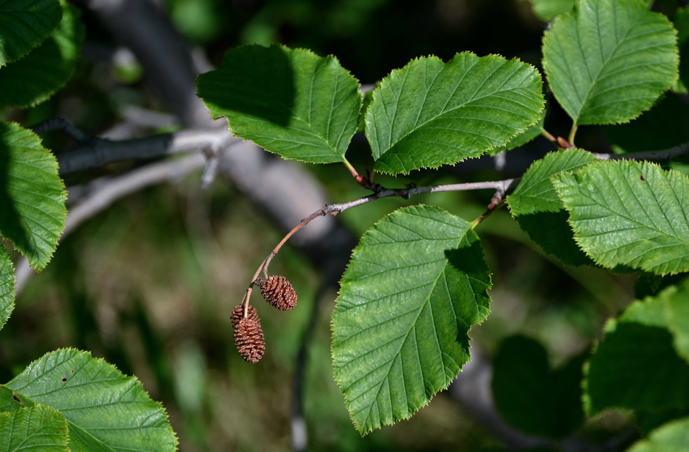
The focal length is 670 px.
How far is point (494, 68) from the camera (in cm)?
18.1
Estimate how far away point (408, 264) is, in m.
0.185
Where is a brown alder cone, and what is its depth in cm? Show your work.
Pixel: (249, 339)
Opposite edges: (246, 318), (254, 361)
Size in the image = sqrt((254 - 246)^2 + (361 - 318)^2) = 44 px
True size ≈ 1.2 cm
Distance from the camera = focal length * true size / size in the image = 670 * 1.2 / 44 = 18.3 cm
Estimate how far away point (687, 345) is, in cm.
13.1
